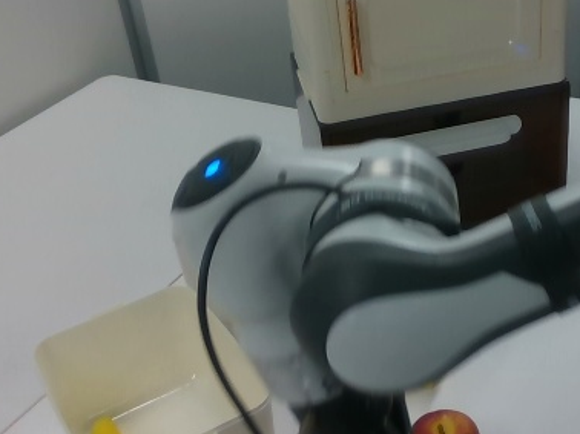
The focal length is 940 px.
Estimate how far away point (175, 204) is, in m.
0.580
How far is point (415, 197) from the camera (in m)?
0.549
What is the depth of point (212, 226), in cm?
56.5
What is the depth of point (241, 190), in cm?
56.0
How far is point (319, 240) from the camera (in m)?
0.538
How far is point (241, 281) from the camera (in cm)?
58.3
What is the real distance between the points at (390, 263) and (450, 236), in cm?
6.5
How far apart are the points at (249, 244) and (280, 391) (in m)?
0.130
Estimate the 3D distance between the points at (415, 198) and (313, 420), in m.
0.209
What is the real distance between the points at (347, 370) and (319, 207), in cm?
11.2
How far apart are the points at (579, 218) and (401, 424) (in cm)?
34.6
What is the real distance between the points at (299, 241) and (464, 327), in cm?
13.7
